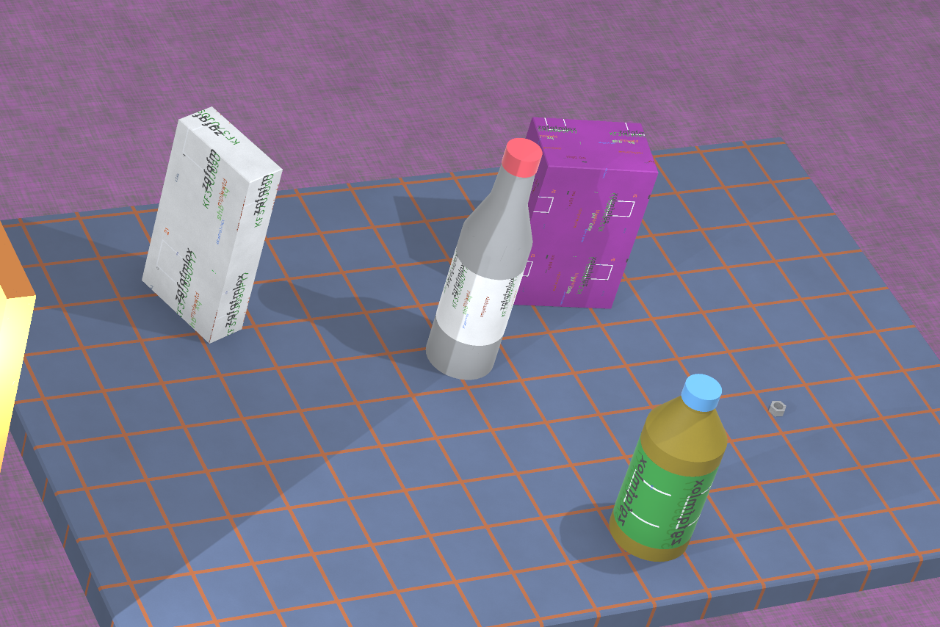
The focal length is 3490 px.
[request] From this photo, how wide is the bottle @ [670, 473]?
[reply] 0.2 feet
